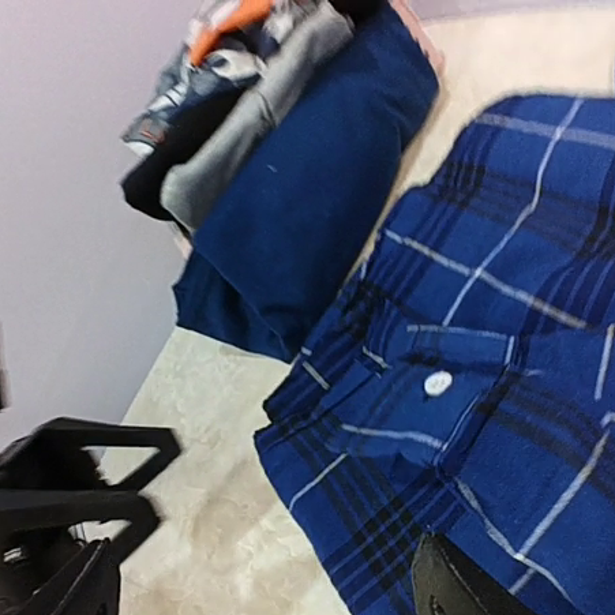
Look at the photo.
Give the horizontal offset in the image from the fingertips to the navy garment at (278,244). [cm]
Right: 1.3 cm
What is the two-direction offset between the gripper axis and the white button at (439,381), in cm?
Right: 8.7 cm, then down: 2.8 cm
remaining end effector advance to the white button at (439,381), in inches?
4.8 in
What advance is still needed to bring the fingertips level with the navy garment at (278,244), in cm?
25.7 cm
